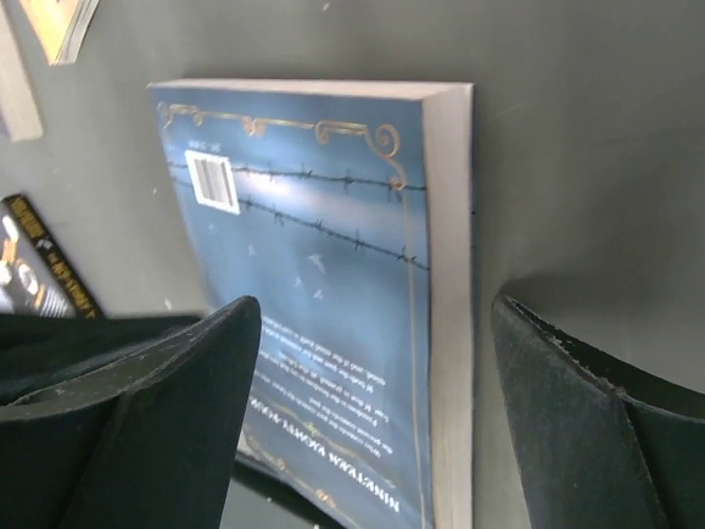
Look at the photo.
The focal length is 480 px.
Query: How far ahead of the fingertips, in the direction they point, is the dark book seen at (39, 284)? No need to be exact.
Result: 0.17 meters
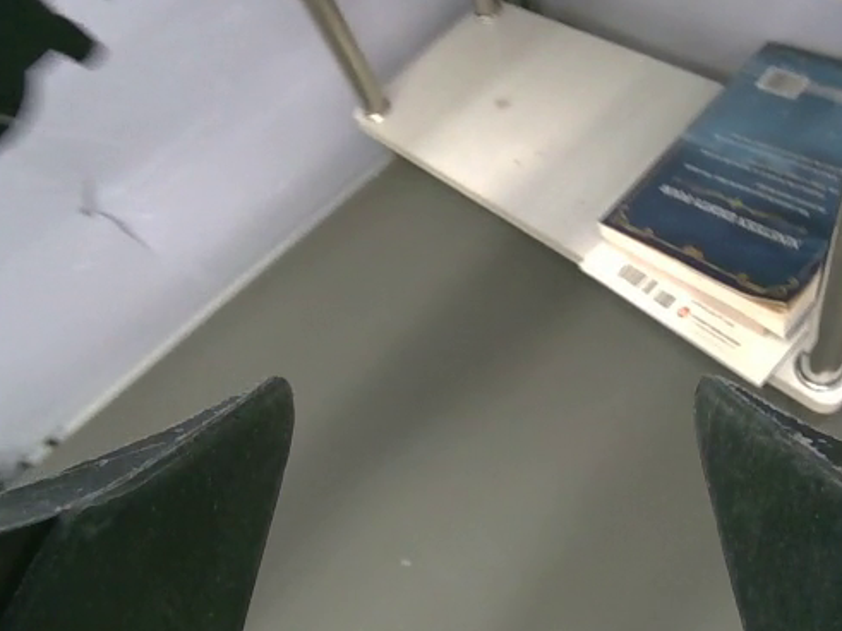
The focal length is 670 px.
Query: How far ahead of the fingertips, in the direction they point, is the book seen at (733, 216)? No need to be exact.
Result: 0.24 meters
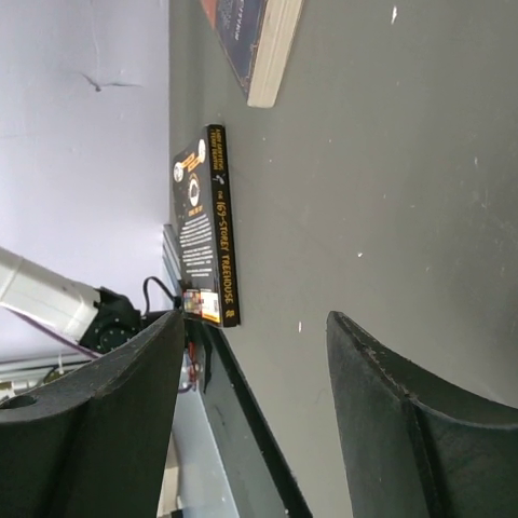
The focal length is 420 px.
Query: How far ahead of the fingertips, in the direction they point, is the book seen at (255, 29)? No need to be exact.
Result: 0.20 meters
